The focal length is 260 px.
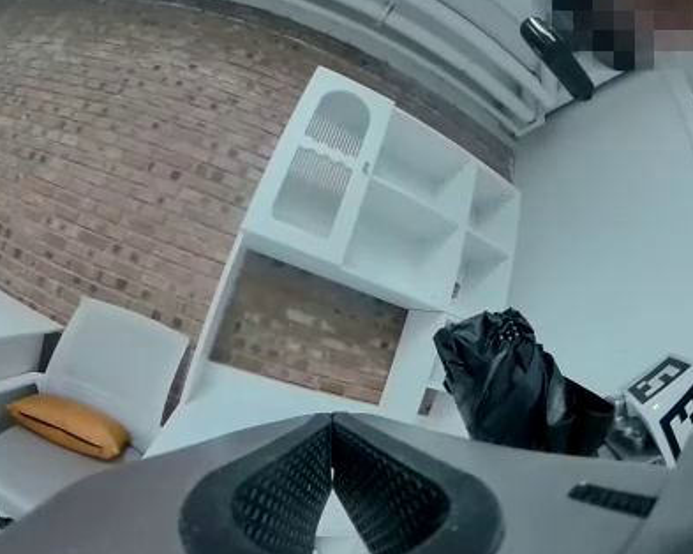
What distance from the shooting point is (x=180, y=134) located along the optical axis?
90.4cm

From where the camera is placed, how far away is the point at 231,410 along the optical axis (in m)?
0.673

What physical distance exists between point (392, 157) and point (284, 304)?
0.779 meters

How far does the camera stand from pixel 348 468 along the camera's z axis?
91mm

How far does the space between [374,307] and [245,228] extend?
65.5 centimetres

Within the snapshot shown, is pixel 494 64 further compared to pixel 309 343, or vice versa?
pixel 494 64

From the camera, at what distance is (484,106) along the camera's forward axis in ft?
4.372

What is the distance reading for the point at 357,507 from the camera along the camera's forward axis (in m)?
0.084

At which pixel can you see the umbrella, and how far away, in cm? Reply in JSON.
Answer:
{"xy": [517, 378], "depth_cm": 16.4}

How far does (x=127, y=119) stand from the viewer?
824 millimetres

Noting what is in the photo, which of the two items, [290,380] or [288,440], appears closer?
[288,440]

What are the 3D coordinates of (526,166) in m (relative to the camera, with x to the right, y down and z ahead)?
(1.142, -0.704, 1.475)

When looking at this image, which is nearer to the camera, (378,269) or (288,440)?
(288,440)

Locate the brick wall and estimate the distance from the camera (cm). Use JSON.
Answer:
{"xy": [104, 177], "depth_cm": 78.7}

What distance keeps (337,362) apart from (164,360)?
2.124 feet

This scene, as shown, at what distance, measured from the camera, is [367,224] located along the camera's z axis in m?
1.064

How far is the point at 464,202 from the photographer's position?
3.196 feet

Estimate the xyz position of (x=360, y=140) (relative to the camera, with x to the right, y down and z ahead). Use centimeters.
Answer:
(4.9, -44.8, 82.7)

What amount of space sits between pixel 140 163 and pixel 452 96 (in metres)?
1.679
